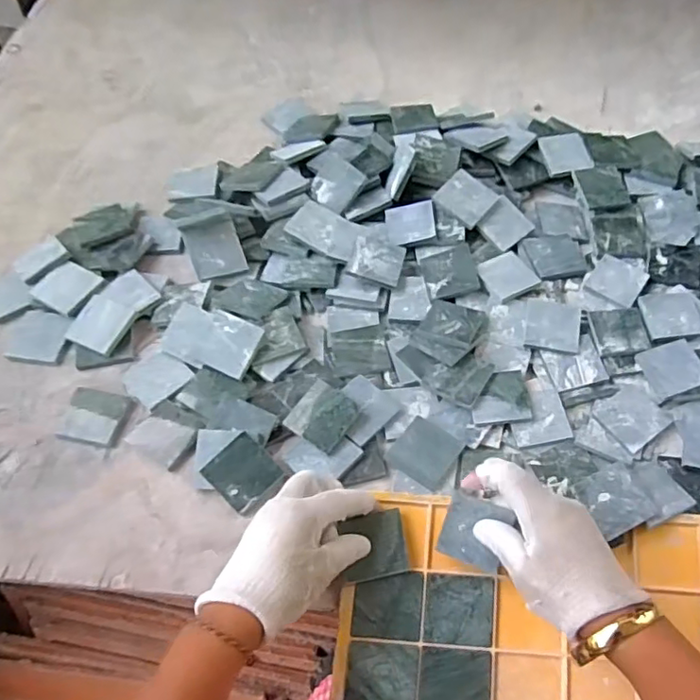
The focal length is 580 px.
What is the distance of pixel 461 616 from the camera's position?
1.259 ft

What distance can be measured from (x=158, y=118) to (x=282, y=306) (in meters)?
0.34

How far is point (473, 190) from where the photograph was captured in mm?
586

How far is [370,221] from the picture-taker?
62.0cm

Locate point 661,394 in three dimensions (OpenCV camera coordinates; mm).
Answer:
(266, 39, 462)

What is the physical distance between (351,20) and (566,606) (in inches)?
30.34

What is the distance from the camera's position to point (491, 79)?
0.75 m

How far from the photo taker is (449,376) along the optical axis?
1.597ft

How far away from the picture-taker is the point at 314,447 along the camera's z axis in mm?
475

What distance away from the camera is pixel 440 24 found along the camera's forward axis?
0.82 meters

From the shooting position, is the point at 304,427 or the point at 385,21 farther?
the point at 385,21

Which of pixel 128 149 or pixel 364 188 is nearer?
pixel 364 188

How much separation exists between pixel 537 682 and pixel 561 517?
5.34 inches

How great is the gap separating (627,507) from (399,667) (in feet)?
0.67

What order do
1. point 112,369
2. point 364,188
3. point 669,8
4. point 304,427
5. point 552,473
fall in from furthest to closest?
point 669,8 → point 364,188 → point 112,369 → point 304,427 → point 552,473

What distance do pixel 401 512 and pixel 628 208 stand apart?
1.291 ft

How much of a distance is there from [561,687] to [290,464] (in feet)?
0.87

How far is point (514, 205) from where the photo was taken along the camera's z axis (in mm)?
605

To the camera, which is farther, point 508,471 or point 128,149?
point 128,149

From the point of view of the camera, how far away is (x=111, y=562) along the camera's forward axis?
1.492 feet

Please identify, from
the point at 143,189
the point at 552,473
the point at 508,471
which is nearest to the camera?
the point at 508,471

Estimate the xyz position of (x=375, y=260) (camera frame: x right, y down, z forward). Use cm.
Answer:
(2.9, -7.7, 56.4)

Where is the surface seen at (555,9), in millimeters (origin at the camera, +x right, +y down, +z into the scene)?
(271, -421, 799)
